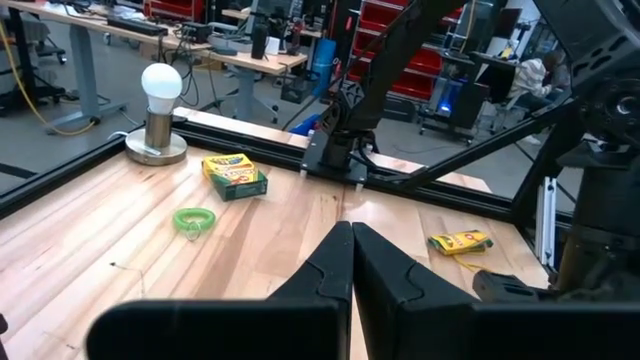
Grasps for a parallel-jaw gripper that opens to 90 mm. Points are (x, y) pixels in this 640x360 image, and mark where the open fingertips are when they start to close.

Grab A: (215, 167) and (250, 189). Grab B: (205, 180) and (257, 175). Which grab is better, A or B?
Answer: B

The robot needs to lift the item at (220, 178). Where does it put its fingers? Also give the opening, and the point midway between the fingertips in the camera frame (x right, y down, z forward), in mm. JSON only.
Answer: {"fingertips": [[214, 193], [269, 188]], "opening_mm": 87, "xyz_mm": [-126, 12, 512]}

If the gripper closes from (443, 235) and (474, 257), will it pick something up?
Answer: Yes

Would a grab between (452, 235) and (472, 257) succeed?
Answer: Yes

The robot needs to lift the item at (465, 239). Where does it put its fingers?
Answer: [[444, 229], [485, 262]]

